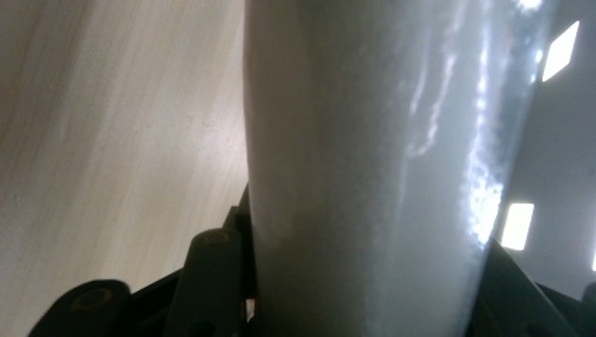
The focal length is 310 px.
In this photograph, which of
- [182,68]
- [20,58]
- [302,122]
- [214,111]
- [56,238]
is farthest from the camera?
[214,111]

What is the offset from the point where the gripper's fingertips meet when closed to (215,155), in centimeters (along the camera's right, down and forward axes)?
(-7.5, -1.7, 13.7)

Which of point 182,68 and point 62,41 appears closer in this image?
point 62,41

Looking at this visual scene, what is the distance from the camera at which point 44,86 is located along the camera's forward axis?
0.384 feet

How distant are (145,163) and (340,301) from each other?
0.157m

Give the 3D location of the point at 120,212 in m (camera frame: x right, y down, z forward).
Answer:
(-0.099, 0.025, 0.169)

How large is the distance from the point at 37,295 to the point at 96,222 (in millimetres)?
38

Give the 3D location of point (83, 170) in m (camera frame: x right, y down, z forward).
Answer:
(-0.100, 0.001, 0.142)

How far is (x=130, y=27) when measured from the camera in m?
0.145

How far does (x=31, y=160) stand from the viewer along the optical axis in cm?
12.0

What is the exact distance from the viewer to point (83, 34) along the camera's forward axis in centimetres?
12.6

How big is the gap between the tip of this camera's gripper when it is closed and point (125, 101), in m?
0.112

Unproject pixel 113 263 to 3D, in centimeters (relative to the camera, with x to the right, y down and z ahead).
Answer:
(-10.6, 5.5, 17.4)

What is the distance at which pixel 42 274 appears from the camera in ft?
0.447

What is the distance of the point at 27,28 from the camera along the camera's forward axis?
108mm

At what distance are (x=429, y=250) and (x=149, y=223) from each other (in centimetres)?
18.3

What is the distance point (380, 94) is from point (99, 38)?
136 millimetres

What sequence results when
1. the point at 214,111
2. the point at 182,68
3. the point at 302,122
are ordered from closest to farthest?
the point at 302,122 < the point at 182,68 < the point at 214,111

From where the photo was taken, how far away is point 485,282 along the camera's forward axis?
0.205 ft

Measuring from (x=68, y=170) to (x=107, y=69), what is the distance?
0.049 meters

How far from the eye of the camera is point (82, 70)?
12.9cm

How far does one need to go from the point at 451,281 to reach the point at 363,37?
5.0 centimetres

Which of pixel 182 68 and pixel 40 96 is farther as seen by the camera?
pixel 182 68

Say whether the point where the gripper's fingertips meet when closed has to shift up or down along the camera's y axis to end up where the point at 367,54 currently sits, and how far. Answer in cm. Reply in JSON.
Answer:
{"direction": "up", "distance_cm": 2.6}

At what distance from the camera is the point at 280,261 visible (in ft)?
0.203

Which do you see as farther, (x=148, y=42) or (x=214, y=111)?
(x=214, y=111)

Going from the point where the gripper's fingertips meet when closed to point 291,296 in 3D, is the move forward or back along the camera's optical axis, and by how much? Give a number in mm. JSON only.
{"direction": "back", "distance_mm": 51}
